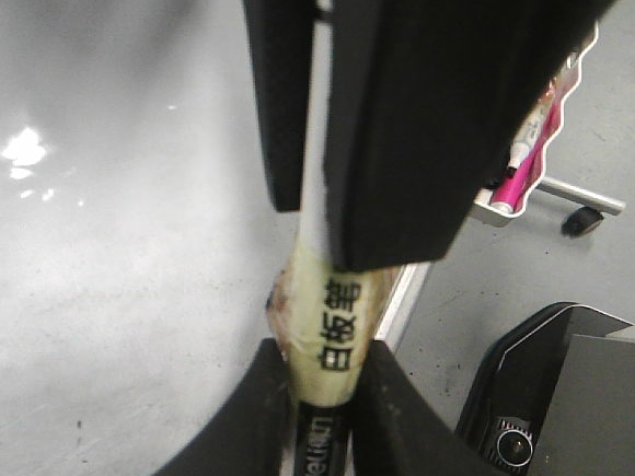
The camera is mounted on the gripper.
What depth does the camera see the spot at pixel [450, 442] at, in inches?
3.0 in
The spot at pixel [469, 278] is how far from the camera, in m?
0.878 m
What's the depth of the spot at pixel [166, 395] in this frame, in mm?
157 mm
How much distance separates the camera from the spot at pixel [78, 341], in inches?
5.6 in
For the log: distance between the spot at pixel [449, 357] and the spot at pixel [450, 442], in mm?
822 mm
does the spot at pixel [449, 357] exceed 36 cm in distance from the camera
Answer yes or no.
yes
